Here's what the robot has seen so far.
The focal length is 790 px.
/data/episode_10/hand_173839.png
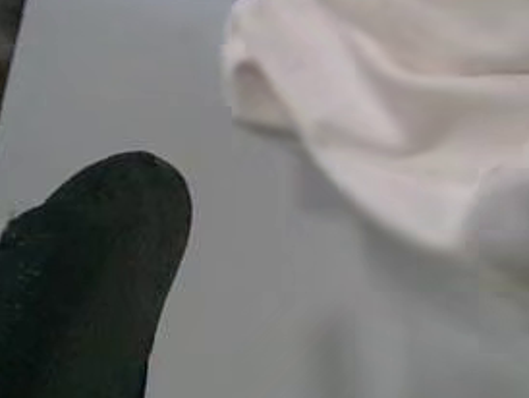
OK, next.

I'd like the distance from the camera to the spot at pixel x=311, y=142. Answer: Around 0.183 m
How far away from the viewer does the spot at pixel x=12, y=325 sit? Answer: Around 0.068 m
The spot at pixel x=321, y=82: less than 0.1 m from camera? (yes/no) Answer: No
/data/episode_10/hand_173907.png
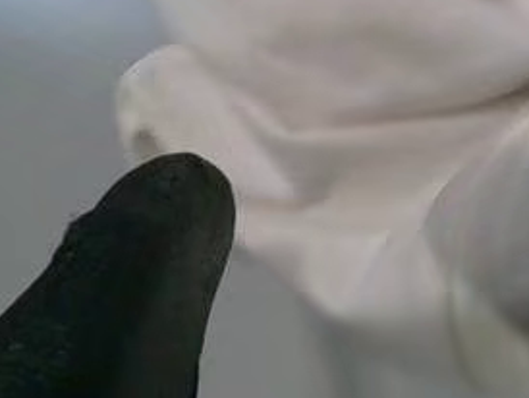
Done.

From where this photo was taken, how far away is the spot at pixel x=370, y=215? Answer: Around 0.162 m
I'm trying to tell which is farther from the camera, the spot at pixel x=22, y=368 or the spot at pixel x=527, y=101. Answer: The spot at pixel x=527, y=101
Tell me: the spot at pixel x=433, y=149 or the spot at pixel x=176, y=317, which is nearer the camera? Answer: The spot at pixel x=176, y=317
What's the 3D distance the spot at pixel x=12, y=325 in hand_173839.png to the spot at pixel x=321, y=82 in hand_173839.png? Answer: Around 0.124 m
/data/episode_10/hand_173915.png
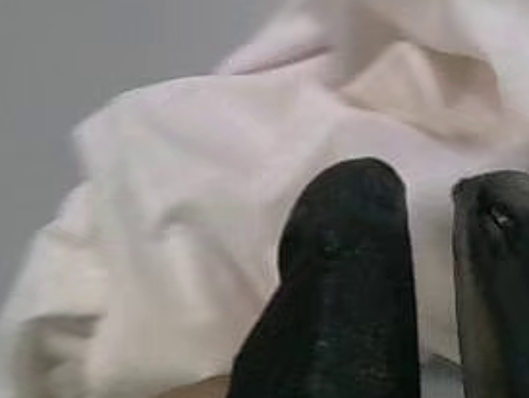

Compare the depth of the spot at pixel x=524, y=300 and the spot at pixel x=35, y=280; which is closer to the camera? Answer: The spot at pixel x=524, y=300
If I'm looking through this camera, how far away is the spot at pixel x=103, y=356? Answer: Around 0.269 m
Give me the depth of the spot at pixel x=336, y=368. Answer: Around 0.062 m
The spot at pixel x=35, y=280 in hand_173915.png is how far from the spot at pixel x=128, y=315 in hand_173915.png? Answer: Around 0.057 m
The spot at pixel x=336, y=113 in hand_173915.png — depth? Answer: Around 0.288 m
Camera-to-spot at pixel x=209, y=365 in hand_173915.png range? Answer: Around 0.252 m
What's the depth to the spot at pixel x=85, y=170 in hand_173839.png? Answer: Around 0.097 m
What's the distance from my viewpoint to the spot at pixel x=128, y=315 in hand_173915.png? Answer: Around 0.274 m
